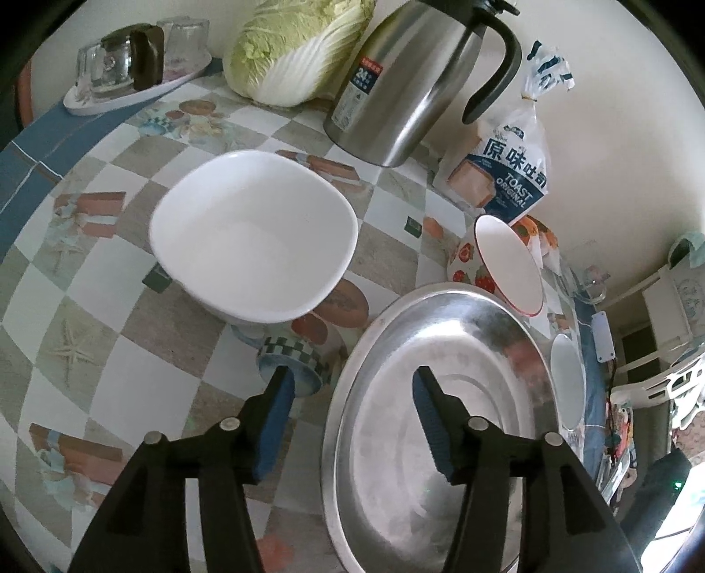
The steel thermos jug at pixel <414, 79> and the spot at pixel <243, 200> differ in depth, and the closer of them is the spot at pixel <243, 200>.
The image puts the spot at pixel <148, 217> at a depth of 16 centimeters.
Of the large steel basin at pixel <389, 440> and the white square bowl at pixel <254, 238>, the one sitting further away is the white square bowl.
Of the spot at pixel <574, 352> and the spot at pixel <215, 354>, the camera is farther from the spot at pixel <574, 352>.
